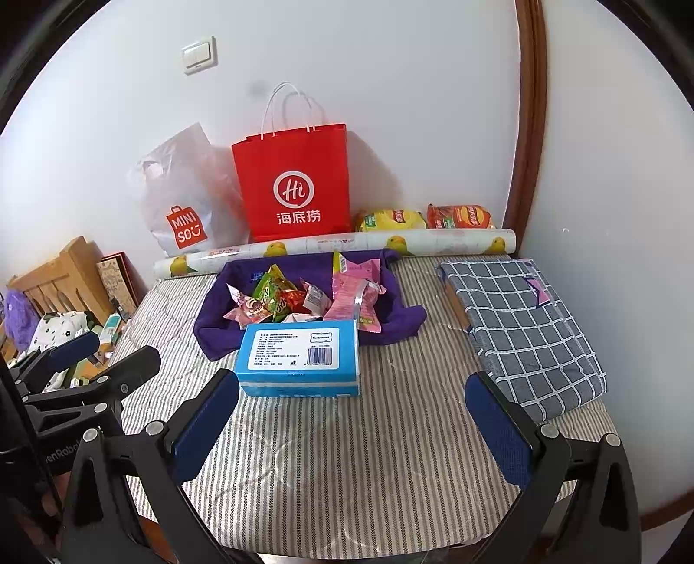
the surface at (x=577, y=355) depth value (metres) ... 0.316
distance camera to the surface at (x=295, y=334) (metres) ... 0.344
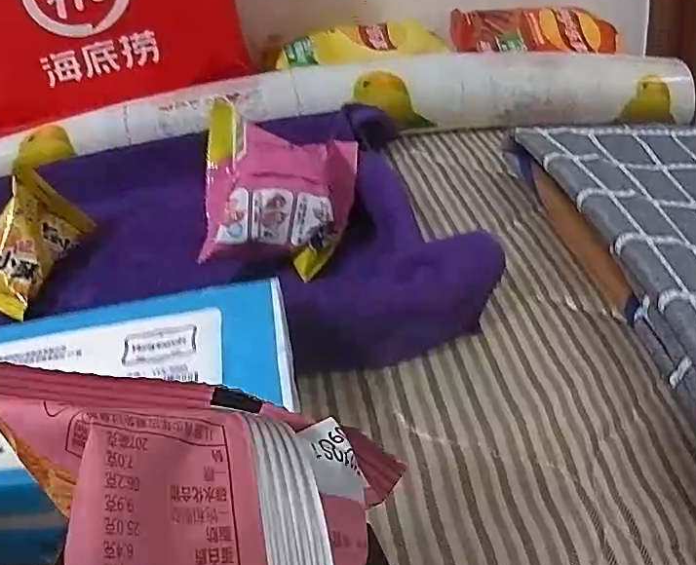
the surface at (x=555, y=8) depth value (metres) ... 0.545
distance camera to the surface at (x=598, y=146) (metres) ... 0.385
